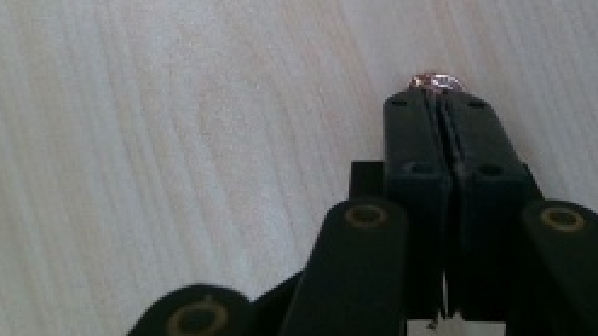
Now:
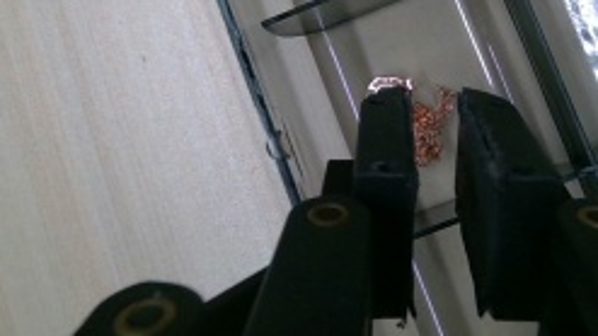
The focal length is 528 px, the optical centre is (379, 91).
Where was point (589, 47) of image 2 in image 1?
out of view
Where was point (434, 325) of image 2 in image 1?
out of view
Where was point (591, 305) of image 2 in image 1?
on the gripper
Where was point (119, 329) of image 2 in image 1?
on the gripper
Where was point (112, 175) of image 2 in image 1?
out of view
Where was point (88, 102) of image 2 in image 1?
out of view
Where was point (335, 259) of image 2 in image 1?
on the gripper
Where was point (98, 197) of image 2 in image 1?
out of view
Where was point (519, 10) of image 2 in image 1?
out of view
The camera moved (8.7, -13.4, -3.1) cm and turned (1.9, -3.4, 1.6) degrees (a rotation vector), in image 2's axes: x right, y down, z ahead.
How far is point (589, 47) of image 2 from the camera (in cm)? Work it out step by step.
In image 1: out of view, so can't triangulate
Estimated depth ≈ 14.3 cm
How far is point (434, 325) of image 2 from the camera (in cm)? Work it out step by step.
In image 1: out of view, so can't triangulate
Estimated depth ≈ 14.3 cm
